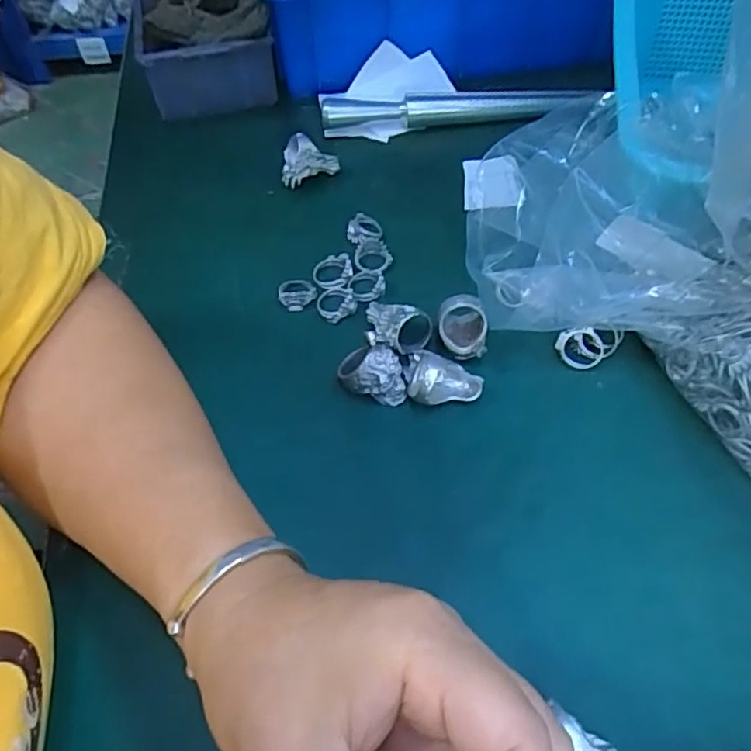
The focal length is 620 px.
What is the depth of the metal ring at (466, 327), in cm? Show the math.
Edges: (463, 293), (463, 360)
Real size ~ 3.5 cm
Size in the image = 360 - 293 = 67 px
Distance = focal length * real size / size in the image = 620 * 3.5 / 67 = 32.4 cm
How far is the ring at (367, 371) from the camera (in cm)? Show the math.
Edges: (337, 375), (402, 375)
Real size ~ 3.3 cm
Size in the image = 402 - 337 = 65 px
Distance = focal length * real size / size in the image = 620 * 3.3 / 65 = 31.5 cm
